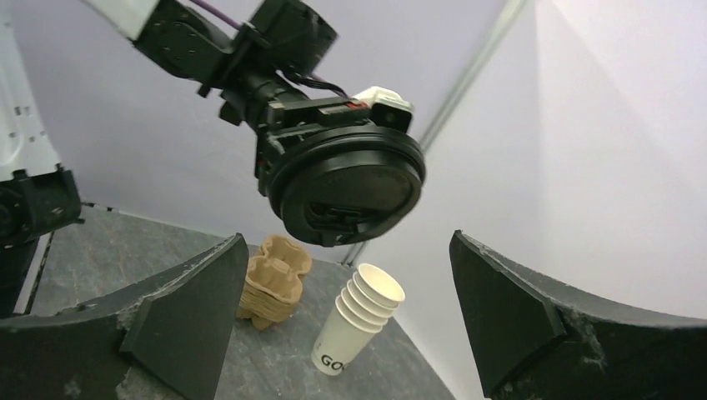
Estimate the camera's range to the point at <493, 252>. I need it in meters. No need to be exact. 0.12 m
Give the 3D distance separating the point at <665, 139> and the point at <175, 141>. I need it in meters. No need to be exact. 0.92 m
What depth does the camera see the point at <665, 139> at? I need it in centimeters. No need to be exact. 63 cm
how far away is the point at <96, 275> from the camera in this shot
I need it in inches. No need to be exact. 20 in
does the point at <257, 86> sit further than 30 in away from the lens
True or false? False
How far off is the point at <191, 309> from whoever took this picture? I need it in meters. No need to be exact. 0.10 m
